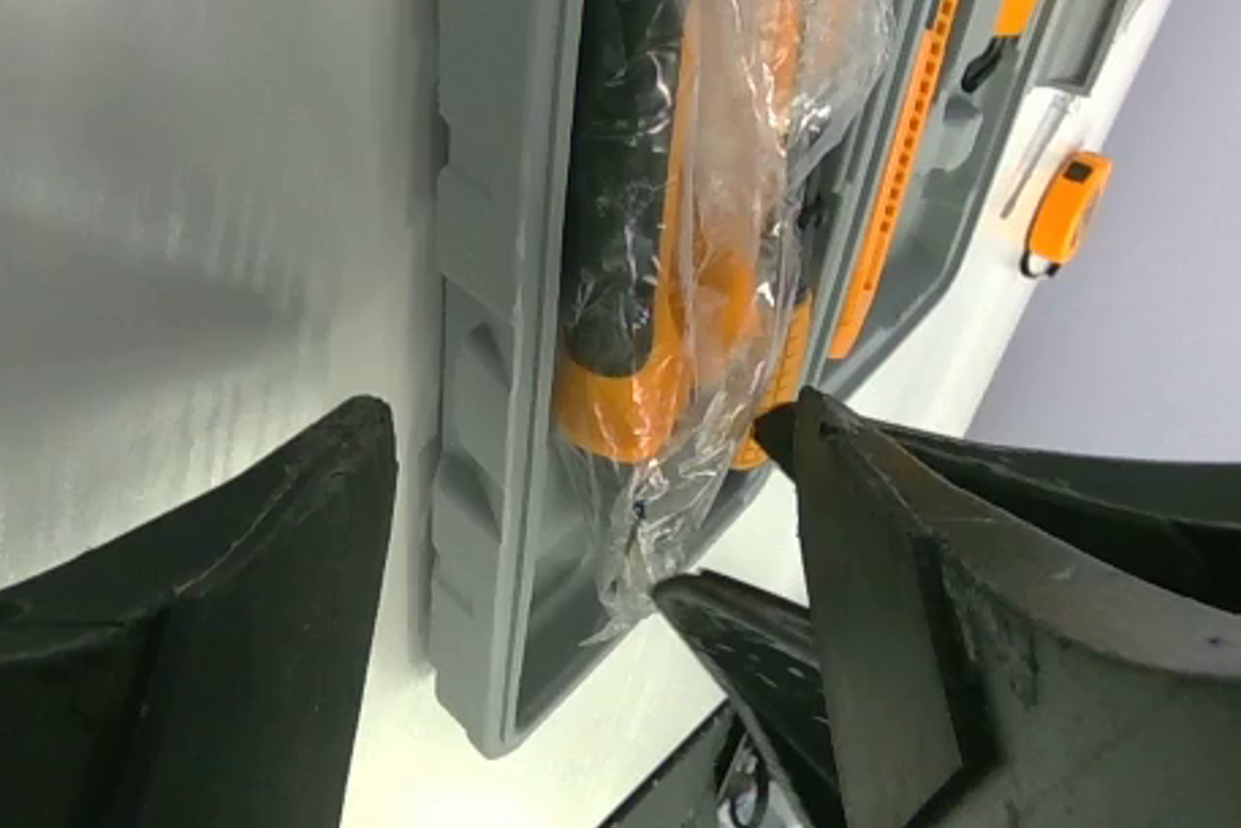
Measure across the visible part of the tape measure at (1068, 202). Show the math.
True size ≈ 8.1 cm
Edges: (1036, 277), (1090, 153)
Size in the image = √((1090 - 1036)² + (277 - 153)²) = 135 px
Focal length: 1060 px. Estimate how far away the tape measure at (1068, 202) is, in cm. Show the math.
Depth = focal length × true size / size in the image = 1060 × 8.1 / 135 = 63.6 cm
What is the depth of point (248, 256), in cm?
13.4
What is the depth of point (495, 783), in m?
0.29
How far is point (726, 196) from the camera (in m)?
0.17
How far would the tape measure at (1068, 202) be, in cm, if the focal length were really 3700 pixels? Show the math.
Depth = focal length × true size / size in the image = 3700 × 8.1 / 135 = 222.0 cm
